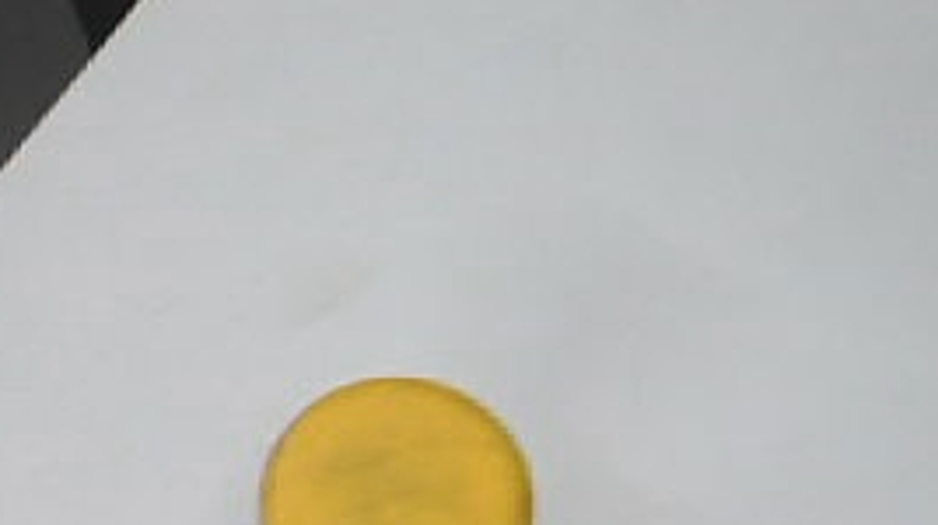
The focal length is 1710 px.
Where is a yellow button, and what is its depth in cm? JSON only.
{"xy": [397, 484], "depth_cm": 23.7}
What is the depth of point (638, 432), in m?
0.323
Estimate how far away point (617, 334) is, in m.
0.330
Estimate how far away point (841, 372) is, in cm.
33.1
